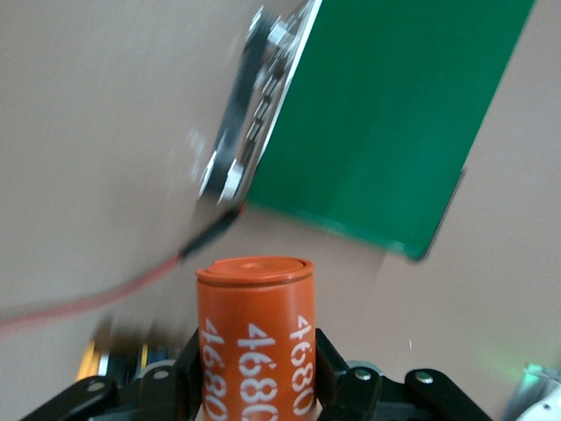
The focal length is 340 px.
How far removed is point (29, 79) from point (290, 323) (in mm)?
233

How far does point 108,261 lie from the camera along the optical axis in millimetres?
258

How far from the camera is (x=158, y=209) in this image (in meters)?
0.261

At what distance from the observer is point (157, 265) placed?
270 mm

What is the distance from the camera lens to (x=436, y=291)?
371 mm

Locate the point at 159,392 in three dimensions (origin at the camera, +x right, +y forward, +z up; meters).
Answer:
(-0.037, 0.101, -0.053)

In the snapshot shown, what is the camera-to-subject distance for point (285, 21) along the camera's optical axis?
0.251m

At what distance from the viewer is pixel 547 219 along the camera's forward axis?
15.80 inches

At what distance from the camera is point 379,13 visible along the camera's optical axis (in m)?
0.208

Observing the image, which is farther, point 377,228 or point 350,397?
point 377,228

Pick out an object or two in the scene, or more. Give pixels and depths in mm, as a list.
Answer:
- rigid orange cylinder (257, 337): 108 mm

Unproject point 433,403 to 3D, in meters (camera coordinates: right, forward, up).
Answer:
(0.043, 0.095, -0.053)

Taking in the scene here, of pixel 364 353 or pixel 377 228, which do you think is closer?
pixel 377 228

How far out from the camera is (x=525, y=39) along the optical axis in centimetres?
33.4

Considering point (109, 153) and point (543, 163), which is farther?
point (543, 163)

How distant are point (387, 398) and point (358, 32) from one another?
19.7 cm

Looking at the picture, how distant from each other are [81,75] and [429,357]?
17.04 inches

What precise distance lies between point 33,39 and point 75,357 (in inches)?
9.06
